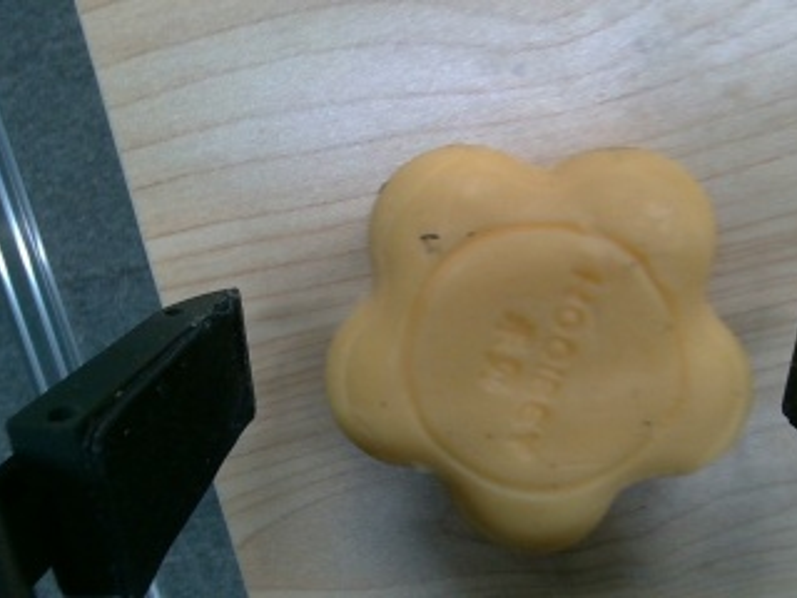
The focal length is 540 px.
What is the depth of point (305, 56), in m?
0.103
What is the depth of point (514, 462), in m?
0.076
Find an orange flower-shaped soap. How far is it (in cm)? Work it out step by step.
Location: (539, 374)
Edge pixels: (335, 346), (743, 352)
Apparent size = sqrt((743 - 335)**2 + (352 - 346)**2) = 408 px
True size ~ 6.0 cm
Distance from the camera = focal length * true size / apparent size = 540 * 6.0 / 408 = 7.9 cm
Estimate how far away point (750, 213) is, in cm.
10.2
